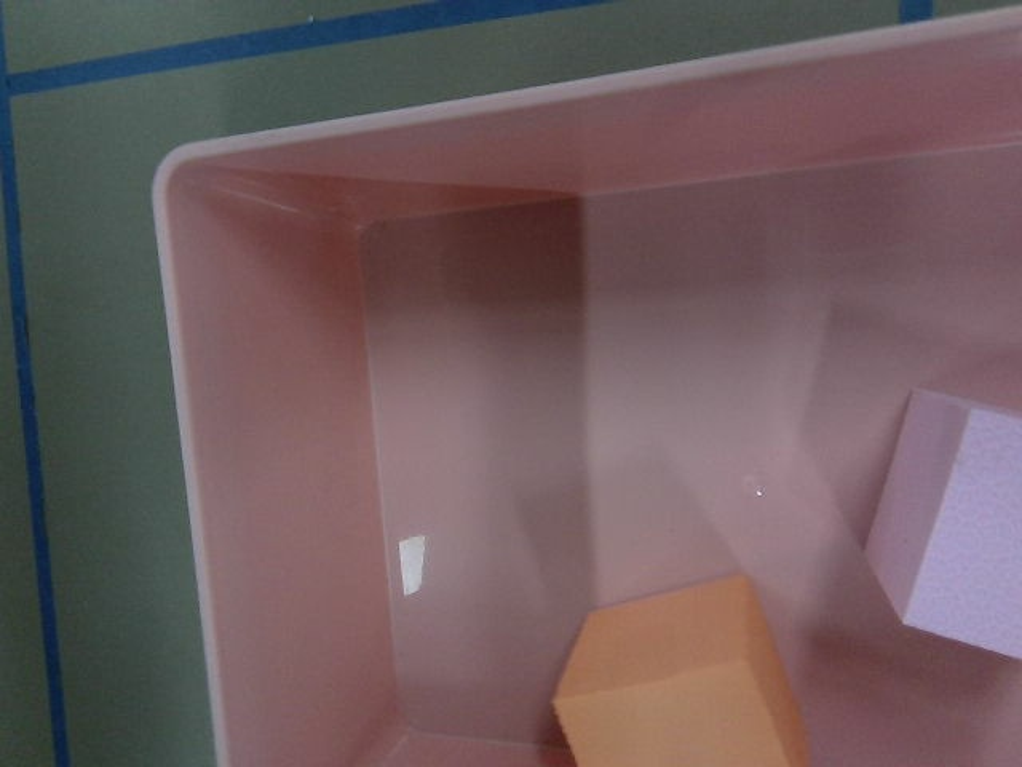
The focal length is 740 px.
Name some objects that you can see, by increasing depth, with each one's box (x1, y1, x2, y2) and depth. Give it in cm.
- purple foam block: [867, 390, 1022, 658], 19.5 cm
- orange foam block: [554, 577, 808, 767], 22.4 cm
- pink plastic bin: [155, 10, 1022, 767], 29.8 cm

